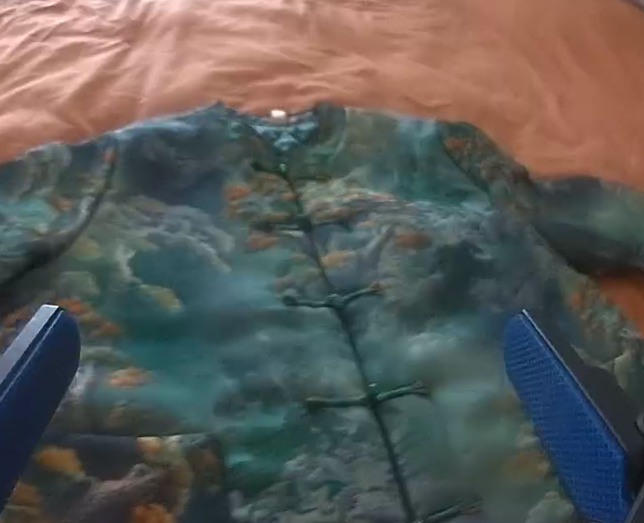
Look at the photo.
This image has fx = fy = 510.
Tell me the distance from the viewpoint to the green patterned jacket near (293, 280). Reply in plain English.
Answer: Somewhere near 40.7 cm.
Tell me the distance from the viewpoint to the orange bedspread near (210, 31). Reply in plain English.
Answer: Somewhere near 83.0 cm.
Tell me the distance from the viewpoint to the point at (181, 352). Reply in plain English.
Answer: Somewhere near 33.0 cm.
Tell me the distance from the viewpoint to the point at (637, 178). Reply in plain English.
Answer: Somewhere near 67.4 cm.
Tell me the distance from the viewpoint to the point at (462, 426). Reply in plain English.
Answer: Somewhere near 30.1 cm.
Tell me the distance from the viewpoint to the point at (496, 93). Reply in plain English.
Answer: Somewhere near 83.0 cm.
Estimate the distance from the camera to the point at (564, 119). Reply in plain English.
Answer: Maybe 79.8 cm.
Give me the depth of the point at (528, 35). Reply in plain English.
Answer: Around 113.1 cm.
